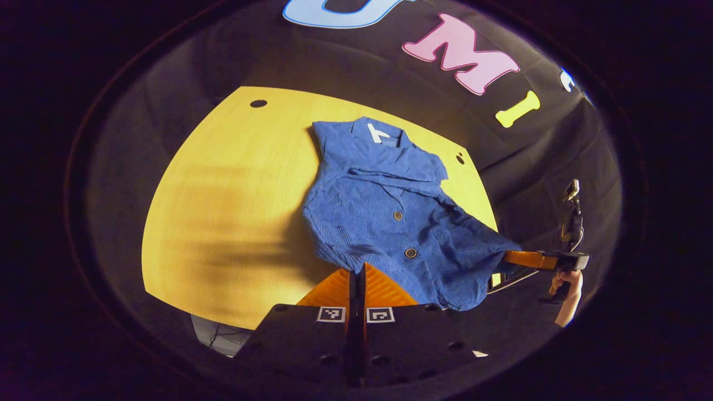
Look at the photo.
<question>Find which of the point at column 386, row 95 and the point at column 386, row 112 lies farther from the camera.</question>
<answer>the point at column 386, row 112</answer>
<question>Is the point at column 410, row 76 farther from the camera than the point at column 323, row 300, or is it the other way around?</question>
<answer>the point at column 410, row 76</answer>
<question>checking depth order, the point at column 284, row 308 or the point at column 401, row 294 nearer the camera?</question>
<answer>the point at column 284, row 308</answer>
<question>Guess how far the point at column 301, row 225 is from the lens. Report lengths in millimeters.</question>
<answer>around 301 mm</answer>
